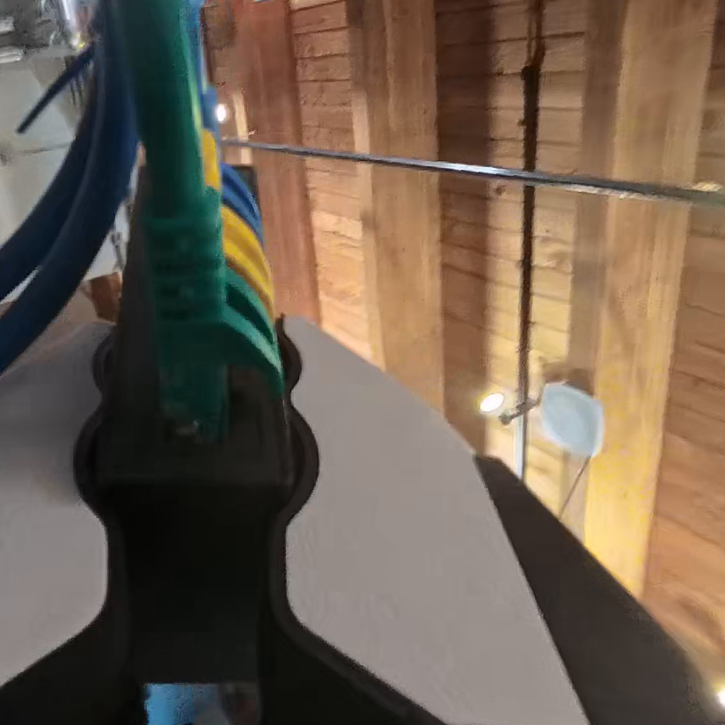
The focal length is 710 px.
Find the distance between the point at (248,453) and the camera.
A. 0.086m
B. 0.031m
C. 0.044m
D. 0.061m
A
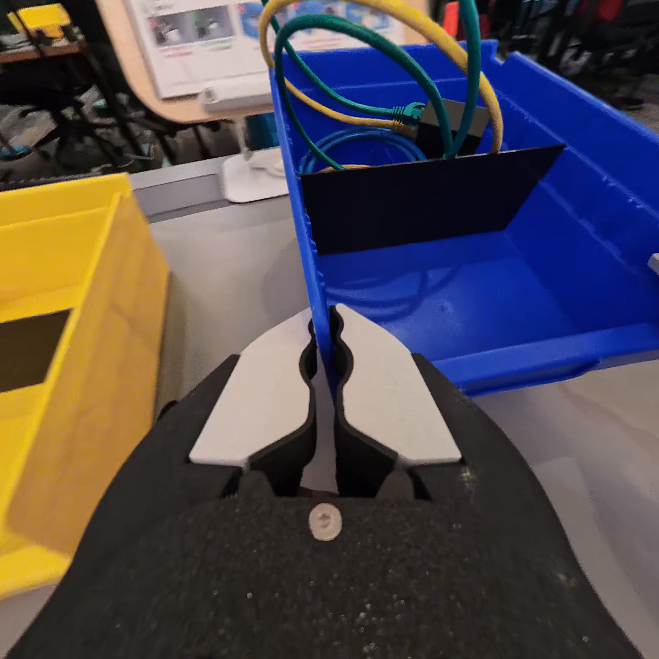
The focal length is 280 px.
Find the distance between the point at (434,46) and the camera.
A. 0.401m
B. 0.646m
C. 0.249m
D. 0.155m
C
